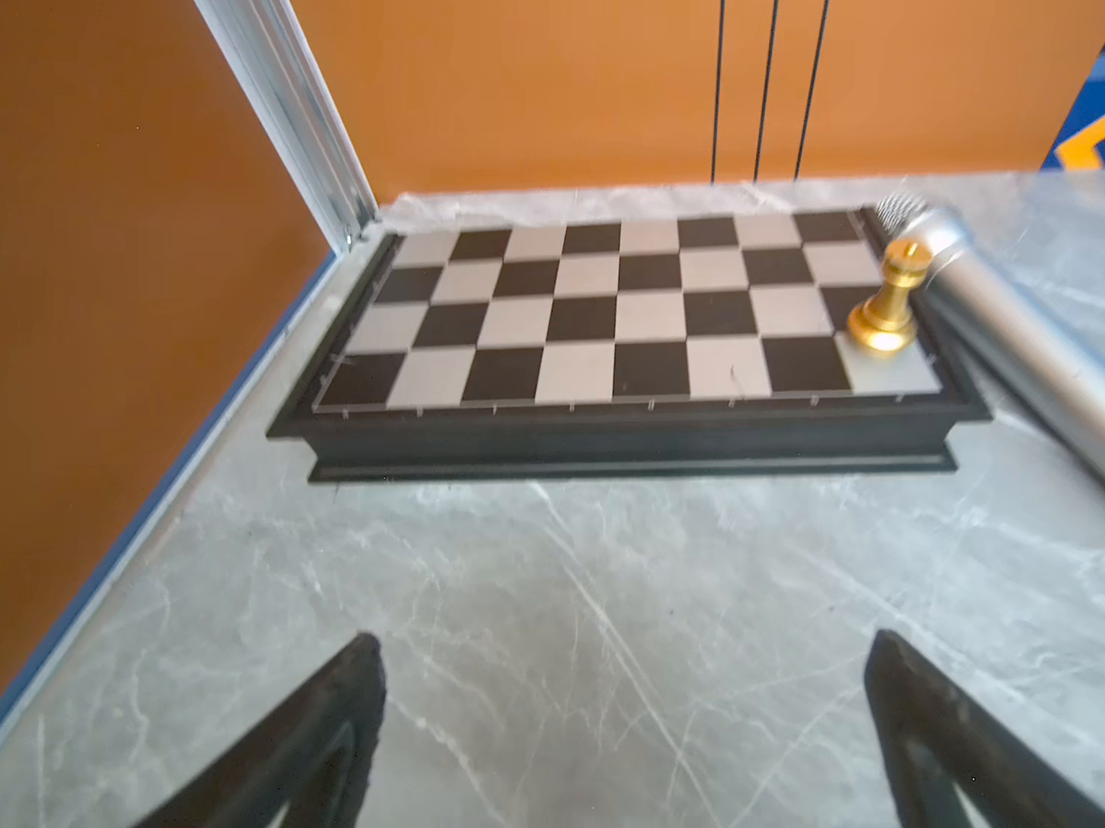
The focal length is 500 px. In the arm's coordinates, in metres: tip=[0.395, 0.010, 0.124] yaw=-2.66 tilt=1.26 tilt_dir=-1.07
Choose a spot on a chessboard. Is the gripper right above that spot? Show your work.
Chessboard: pixel (608, 312)
Where the gripper would land: (639, 774)
Gap right in the picture ≈ -0.008 m
Gap up in the picture ≈ 0.179 m
Picture right, in the arm's axes = (cos(yaw), sin(yaw)) = (cos(-2.66), sin(-2.66)) = (-0.886, -0.463)
Picture up, in the arm's axes = (-sin(yaw), cos(yaw)) = (0.463, -0.886)
Move = gap right * picture right + gap up * picture up = -0.008 * (-0.886, -0.463) + 0.179 * (0.463, -0.886) = (0.090, -0.155) m
Goal = tip + move = (0.395, 0.010) + (0.090, -0.155) = (0.485, -0.145) m
Length of the move = sqrt(0.090^2 + (-0.155)^2) = 0.179 m
Lined up (within 0.02 m)? 0.179 >= 0.02, so no
